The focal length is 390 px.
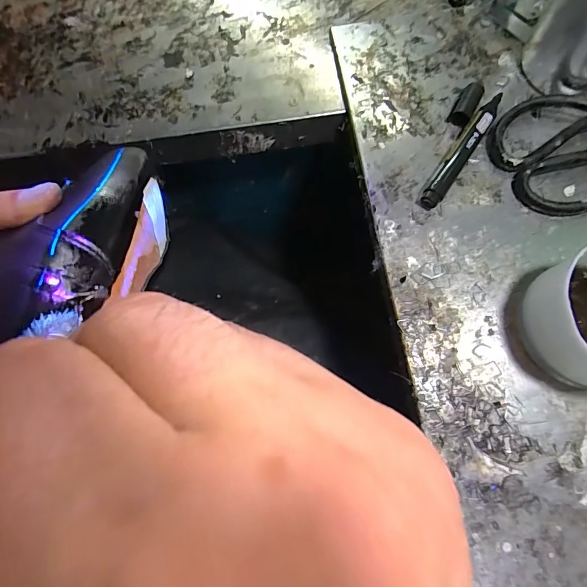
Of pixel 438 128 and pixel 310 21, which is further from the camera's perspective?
pixel 310 21

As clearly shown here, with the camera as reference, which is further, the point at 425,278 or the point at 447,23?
the point at 447,23

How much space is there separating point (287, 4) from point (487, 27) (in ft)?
0.648

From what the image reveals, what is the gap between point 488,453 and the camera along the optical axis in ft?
0.883

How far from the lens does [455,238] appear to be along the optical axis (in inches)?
12.34

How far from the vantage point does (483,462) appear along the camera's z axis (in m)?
0.267

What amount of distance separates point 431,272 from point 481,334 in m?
0.059

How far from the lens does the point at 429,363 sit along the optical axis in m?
0.287

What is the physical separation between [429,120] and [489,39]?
0.111 meters

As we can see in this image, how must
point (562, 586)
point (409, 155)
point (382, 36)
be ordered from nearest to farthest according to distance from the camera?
point (562, 586)
point (409, 155)
point (382, 36)

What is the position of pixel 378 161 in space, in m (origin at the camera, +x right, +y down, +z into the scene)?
(0.073, -0.114, 0.336)

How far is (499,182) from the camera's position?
0.325 m

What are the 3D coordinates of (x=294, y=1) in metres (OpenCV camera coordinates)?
(0.001, -0.298, 0.397)

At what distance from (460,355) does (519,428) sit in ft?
0.203

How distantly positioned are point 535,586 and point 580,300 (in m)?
0.197

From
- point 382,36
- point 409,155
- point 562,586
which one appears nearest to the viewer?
point 562,586

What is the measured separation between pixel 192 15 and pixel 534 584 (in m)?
0.557

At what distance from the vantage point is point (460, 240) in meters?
0.313

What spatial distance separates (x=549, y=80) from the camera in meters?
0.347

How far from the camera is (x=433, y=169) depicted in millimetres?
331

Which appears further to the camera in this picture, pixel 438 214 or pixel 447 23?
pixel 447 23

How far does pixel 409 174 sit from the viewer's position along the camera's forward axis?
332 mm

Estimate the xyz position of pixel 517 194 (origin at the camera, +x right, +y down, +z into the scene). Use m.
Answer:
(0.185, -0.082, 0.319)
